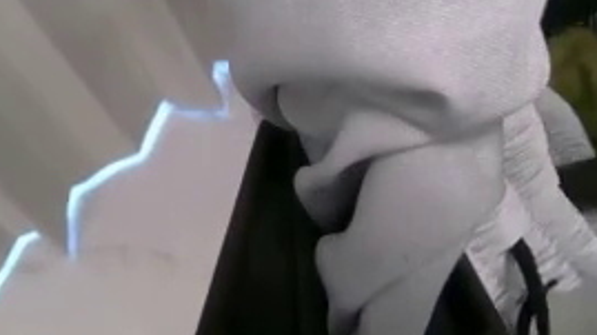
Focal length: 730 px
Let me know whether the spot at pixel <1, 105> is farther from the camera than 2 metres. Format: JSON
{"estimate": false}
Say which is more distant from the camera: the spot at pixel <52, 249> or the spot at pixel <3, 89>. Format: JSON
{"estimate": "spot at pixel <52, 249>"}
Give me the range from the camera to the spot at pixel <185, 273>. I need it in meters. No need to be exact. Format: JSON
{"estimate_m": 1.3}
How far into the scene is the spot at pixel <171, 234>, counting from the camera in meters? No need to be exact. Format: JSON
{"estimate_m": 1.4}
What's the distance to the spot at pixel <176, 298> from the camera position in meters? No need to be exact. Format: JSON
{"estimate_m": 1.3}
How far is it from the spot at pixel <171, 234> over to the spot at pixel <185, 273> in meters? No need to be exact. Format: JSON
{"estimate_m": 0.1}
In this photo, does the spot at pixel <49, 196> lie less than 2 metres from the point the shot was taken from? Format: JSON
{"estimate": true}
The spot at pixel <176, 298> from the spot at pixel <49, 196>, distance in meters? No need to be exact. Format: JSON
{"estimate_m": 0.3}
